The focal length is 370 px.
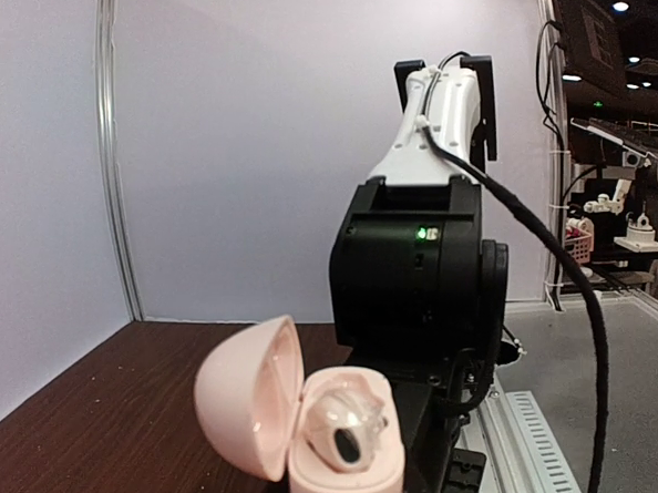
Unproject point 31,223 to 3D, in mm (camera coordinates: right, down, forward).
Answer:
(-587, -54, 576)

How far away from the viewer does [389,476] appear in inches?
2.36

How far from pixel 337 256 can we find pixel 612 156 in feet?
2.665

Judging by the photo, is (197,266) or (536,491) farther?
(197,266)

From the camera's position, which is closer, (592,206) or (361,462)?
(361,462)

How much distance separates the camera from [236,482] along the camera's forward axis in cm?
34.5

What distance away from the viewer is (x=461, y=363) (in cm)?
16.8

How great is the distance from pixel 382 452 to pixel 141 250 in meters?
0.933

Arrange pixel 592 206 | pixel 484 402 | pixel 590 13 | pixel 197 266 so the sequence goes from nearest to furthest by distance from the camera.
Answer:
pixel 484 402
pixel 590 13
pixel 197 266
pixel 592 206

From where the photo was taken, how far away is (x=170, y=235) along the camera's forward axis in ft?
2.750

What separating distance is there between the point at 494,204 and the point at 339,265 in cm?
64.4

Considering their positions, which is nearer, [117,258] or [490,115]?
[490,115]

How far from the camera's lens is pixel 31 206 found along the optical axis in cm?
57.6

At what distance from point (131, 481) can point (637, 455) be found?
592 millimetres

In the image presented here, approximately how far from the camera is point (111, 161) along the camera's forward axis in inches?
31.65

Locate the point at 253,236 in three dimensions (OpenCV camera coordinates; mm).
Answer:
(-166, -22, 808)

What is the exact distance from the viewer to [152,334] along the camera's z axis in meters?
0.754

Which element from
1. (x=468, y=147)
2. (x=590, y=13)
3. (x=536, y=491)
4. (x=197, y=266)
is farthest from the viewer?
(x=197, y=266)

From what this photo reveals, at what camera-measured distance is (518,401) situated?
1.407ft

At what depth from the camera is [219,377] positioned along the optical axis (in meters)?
0.068

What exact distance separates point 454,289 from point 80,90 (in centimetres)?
93.3

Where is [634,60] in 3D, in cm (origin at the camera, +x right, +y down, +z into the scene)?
(415.3, -264.9, 350.0)
